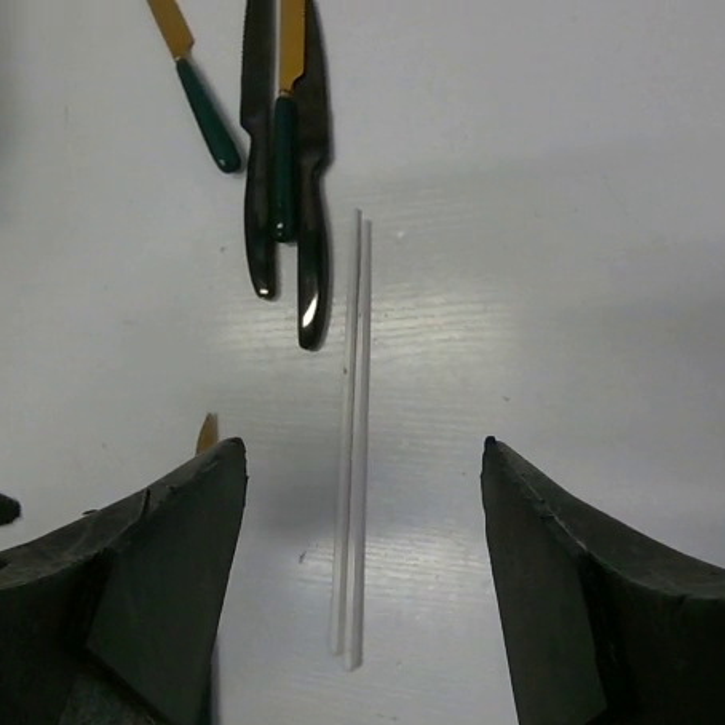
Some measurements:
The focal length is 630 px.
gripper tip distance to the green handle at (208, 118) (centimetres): 29
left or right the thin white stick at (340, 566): left
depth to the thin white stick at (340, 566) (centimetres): 33
